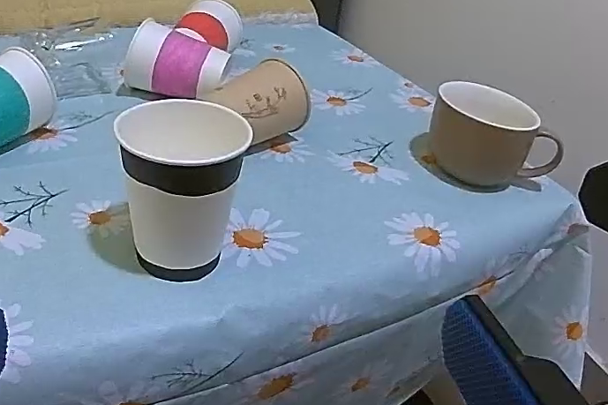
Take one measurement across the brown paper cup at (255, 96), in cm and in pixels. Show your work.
Actual size ≈ 6.0 cm
Endpoints: (243, 73), (278, 136)
Apparent size = √((278 − 243)² + (136 − 73)²) = 72 px
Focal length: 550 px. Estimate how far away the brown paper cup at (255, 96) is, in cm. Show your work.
Depth = focal length × actual size ÷ apparent size = 550 × 6.0 ÷ 72 = 45.8 cm
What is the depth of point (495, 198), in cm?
44.5
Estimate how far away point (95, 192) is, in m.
0.397
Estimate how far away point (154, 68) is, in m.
0.514
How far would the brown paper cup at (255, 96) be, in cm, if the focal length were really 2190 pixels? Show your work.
Depth = focal length × actual size ÷ apparent size = 2190 × 6.0 ÷ 72 = 182.5 cm
